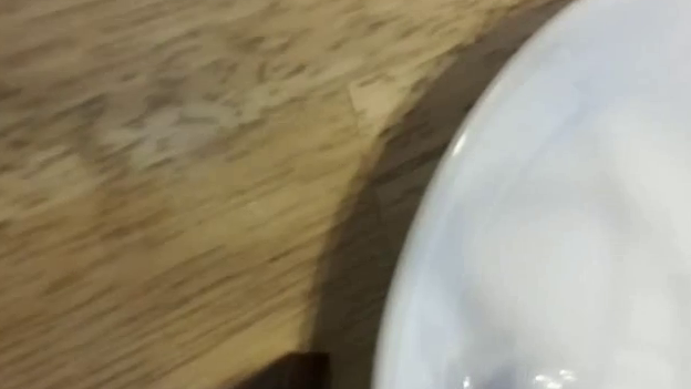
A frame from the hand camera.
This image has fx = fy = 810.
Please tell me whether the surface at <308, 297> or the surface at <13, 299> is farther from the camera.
the surface at <308, 297>
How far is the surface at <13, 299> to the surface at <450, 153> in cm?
approx. 7.5 cm
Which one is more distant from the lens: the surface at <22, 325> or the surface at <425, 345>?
the surface at <425, 345>
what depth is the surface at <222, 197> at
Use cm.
approx. 14.0 cm
